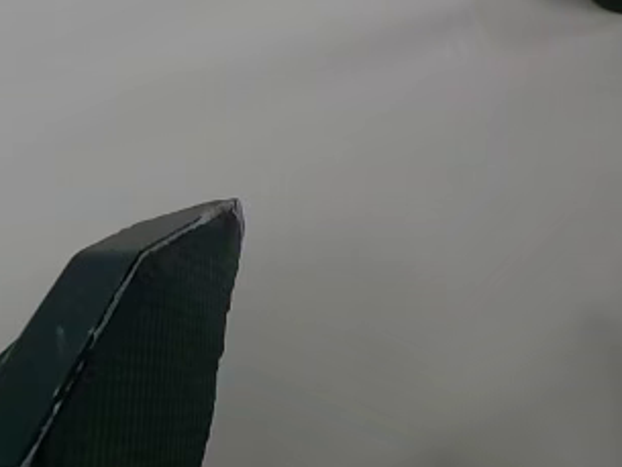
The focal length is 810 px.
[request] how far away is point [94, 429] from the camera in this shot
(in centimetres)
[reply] 6.9 cm
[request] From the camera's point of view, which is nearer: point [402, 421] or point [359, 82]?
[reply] point [402, 421]
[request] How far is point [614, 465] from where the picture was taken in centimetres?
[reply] 10.5 cm
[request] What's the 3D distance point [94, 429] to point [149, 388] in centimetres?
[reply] 0.9 cm
